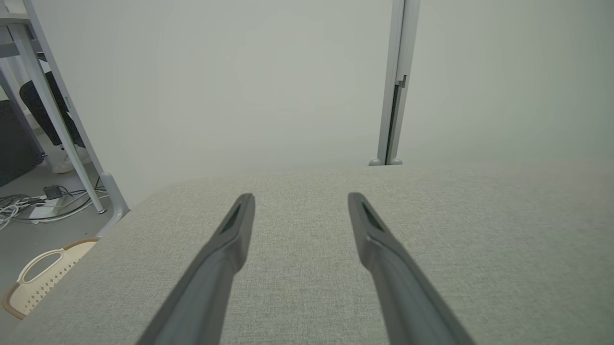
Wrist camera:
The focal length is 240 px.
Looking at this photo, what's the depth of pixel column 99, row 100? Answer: Estimated at 70.4 centimeters.
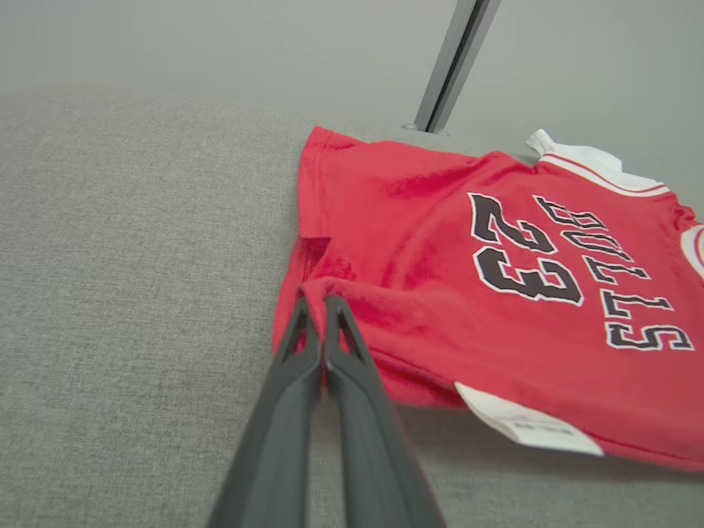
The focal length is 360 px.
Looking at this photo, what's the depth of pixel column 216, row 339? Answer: Estimated at 18.3 centimeters.
